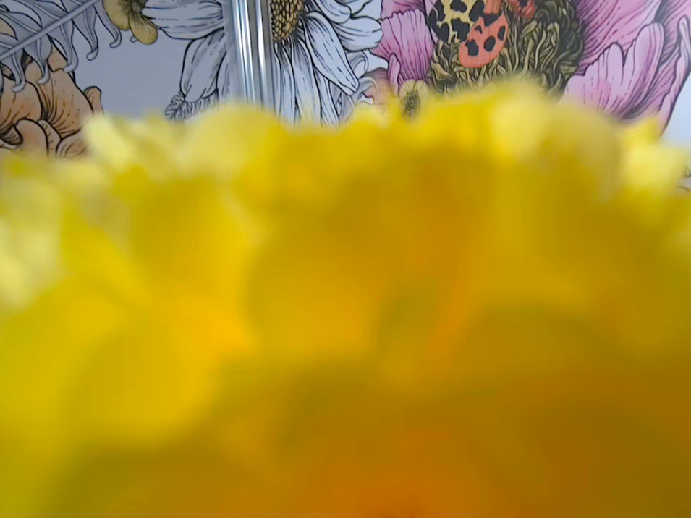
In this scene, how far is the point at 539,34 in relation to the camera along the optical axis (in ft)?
1.361

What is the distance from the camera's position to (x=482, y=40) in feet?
1.498

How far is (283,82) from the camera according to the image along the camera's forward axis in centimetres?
68.8

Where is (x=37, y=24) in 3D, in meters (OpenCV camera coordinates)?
(-0.302, -0.213, 0.581)

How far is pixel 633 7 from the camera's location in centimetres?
35.7

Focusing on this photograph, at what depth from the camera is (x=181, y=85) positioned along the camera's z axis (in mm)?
664

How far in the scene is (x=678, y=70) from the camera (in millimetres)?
336

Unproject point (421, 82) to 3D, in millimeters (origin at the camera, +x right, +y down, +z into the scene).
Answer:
(81, -163, 516)

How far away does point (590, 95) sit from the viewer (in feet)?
1.263

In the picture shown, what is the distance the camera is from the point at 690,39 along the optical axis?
330 mm

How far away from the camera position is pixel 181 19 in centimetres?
65.9

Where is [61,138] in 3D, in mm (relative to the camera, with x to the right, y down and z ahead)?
(-300, -114, 602)
